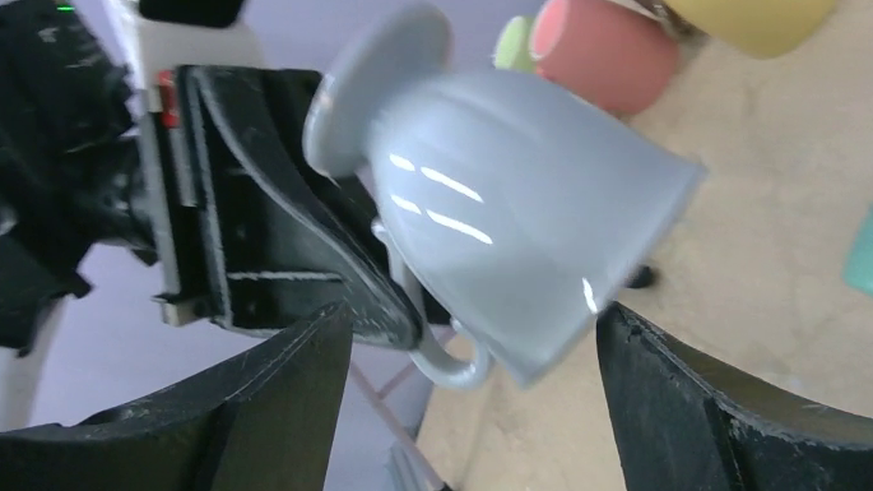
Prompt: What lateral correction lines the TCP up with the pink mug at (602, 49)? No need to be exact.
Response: Right by 103 mm

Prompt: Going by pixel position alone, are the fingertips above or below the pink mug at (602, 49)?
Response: Below

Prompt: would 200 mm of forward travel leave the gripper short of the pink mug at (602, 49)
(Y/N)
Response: Y

